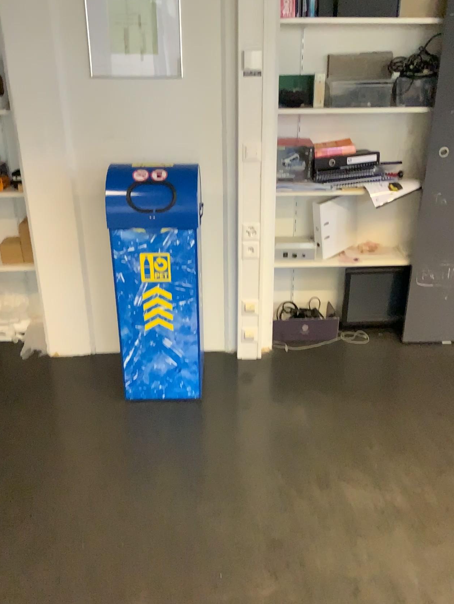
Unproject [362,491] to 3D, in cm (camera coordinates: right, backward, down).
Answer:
(51, -218, 71)

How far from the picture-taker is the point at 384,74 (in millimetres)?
2908

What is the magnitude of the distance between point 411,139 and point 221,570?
7.65ft

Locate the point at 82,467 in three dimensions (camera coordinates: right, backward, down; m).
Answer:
(-0.57, -2.32, 0.66)

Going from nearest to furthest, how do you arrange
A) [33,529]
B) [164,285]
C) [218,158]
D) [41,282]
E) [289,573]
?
1. [289,573]
2. [33,529]
3. [164,285]
4. [218,158]
5. [41,282]

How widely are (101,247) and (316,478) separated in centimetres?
155

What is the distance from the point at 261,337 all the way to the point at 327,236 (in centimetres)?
65

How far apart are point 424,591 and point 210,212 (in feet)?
6.15

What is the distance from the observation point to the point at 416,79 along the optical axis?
282cm

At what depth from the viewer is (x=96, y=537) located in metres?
1.99

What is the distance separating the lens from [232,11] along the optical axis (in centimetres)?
248

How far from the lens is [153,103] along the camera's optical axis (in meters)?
2.66

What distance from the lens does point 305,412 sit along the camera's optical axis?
8.70ft

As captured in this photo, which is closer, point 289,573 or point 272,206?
point 289,573

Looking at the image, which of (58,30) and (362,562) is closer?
(362,562)

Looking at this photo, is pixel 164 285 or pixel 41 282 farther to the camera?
pixel 41 282

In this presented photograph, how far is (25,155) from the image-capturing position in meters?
2.73

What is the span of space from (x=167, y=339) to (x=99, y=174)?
878mm

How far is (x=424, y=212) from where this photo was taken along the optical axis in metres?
2.94

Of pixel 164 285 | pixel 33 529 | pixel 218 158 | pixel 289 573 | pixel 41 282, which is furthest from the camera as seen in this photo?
pixel 41 282

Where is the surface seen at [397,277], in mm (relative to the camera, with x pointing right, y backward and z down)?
(968, -3253, -140)

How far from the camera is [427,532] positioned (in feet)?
6.52

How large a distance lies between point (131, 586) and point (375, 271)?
214 cm
